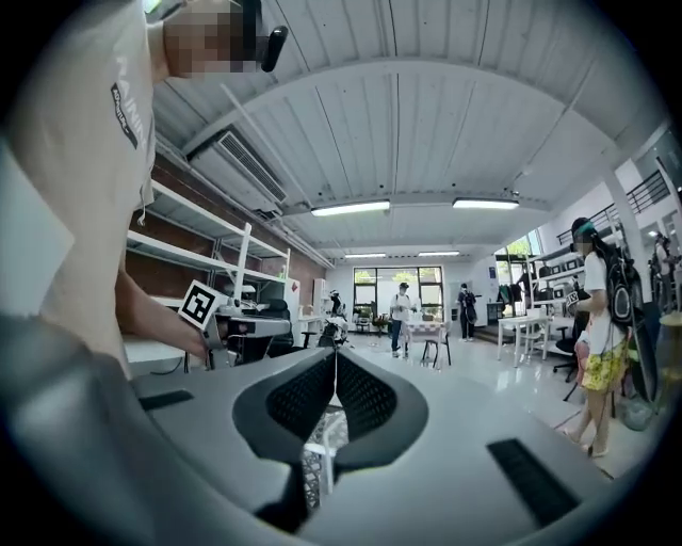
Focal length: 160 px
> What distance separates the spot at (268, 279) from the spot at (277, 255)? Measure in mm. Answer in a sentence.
Going straight from the spot at (268, 279) to the spot at (277, 255) covers 461 mm.
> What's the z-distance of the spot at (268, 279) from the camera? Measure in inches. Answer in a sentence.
The range from the camera to the spot at (268, 279) is 93.5 in.
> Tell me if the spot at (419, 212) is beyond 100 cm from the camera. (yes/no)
Yes
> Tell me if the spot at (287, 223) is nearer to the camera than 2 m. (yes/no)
No
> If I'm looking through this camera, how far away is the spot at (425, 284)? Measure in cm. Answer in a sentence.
The estimated depth of the spot at (425, 284) from the camera is 483.8 cm.
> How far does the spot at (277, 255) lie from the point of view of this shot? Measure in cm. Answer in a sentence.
The distance between the lens and the spot at (277, 255) is 259.3 cm.
